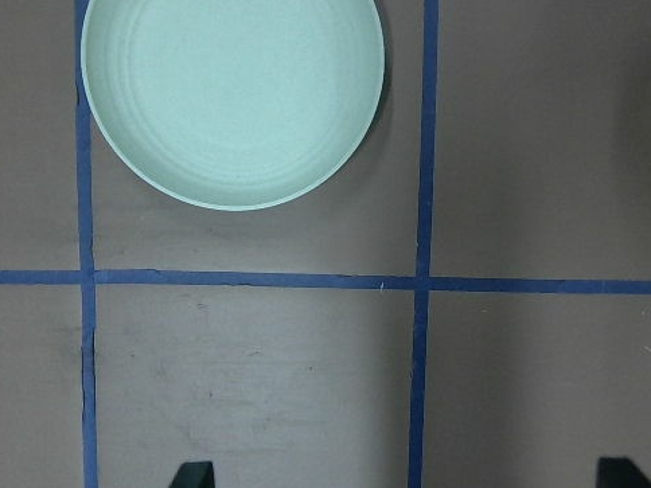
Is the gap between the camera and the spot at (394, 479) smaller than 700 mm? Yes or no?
Yes.
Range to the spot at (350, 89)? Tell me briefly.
Looks like 430 mm.
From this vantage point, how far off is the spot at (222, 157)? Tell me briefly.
Close to 445 mm.
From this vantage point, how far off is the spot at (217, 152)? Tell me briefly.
It's 445 mm away.
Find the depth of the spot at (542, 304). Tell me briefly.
Around 446 mm.
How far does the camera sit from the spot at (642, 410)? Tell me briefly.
It's 449 mm away.
